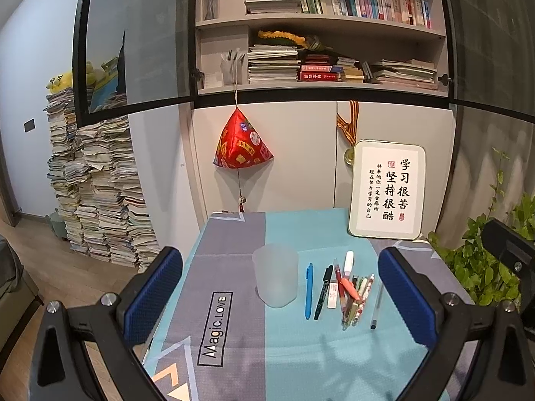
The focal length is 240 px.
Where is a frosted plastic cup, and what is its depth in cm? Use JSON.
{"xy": [275, 274], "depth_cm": 34.4}
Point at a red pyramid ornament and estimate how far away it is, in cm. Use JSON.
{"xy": [242, 146], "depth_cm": 68.7}
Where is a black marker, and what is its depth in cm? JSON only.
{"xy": [323, 292], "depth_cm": 39.1}
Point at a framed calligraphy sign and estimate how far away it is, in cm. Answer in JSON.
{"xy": [387, 190], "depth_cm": 53.9}
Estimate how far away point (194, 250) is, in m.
0.517
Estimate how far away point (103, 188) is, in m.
0.934
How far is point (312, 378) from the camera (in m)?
0.237
